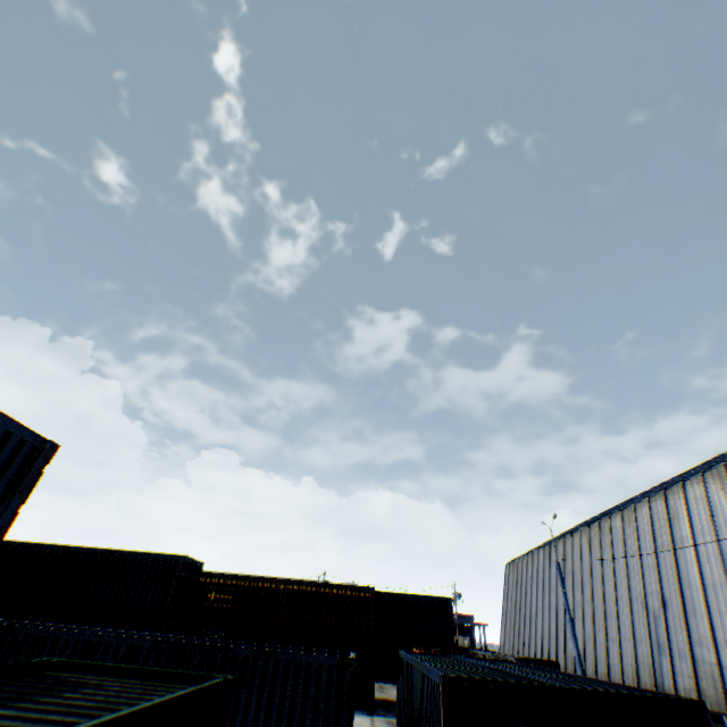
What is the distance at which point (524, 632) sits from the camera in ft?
114

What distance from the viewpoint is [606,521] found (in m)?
26.0

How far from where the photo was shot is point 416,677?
37.0 feet

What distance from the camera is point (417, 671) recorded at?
11133 mm

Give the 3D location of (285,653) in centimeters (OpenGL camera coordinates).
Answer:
(-215, -801, -1003)

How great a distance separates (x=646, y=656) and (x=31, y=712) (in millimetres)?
27287

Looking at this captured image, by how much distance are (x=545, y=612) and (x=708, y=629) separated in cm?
1822

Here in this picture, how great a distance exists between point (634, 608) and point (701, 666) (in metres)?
5.08

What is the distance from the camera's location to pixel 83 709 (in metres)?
3.12

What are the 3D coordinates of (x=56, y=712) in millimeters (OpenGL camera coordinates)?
(-2559, -2909, -3027)

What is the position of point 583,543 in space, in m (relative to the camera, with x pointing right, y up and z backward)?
(17.09, -14.00, -28.27)

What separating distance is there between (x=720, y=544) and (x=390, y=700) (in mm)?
21441

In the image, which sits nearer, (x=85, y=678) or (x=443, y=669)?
(x=85, y=678)

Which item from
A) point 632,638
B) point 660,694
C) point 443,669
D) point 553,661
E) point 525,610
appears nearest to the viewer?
point 660,694

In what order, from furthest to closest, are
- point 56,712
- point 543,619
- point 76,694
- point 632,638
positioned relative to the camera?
point 543,619 → point 632,638 → point 76,694 → point 56,712

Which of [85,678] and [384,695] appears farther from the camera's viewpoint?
[384,695]

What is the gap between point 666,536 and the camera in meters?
20.0

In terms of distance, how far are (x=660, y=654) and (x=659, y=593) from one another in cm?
278

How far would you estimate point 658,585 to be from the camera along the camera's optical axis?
19.6 metres

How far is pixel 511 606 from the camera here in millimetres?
39406

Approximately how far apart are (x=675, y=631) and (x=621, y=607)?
14.9ft

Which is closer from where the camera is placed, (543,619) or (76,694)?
(76,694)

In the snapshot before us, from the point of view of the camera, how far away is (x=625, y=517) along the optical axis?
2397 cm
